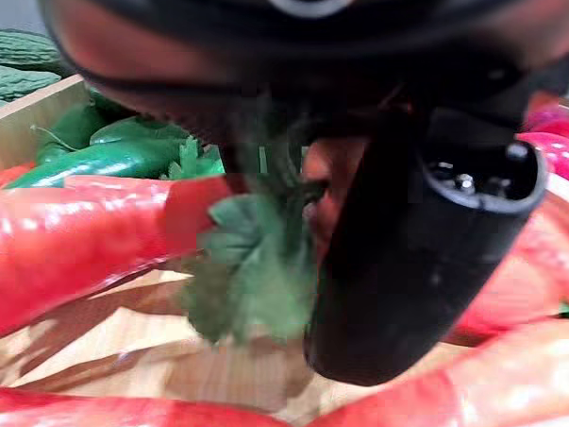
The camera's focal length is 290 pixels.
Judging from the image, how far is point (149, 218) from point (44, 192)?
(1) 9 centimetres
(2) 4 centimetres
2
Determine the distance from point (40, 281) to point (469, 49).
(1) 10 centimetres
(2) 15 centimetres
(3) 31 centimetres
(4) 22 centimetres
1
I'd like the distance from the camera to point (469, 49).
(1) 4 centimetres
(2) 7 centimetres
1
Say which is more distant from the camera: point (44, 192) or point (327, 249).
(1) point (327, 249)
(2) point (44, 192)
2
